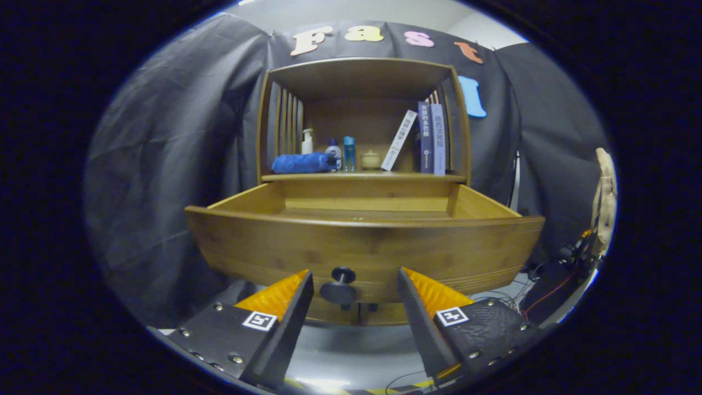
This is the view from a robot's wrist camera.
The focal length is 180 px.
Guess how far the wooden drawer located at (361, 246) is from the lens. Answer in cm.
17.1 cm
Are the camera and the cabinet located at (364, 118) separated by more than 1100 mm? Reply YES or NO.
NO
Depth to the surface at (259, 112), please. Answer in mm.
395 mm
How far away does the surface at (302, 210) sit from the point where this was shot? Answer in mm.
514 mm
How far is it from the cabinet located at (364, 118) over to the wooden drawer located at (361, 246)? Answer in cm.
69.4 cm
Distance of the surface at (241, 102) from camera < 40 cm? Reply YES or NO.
NO
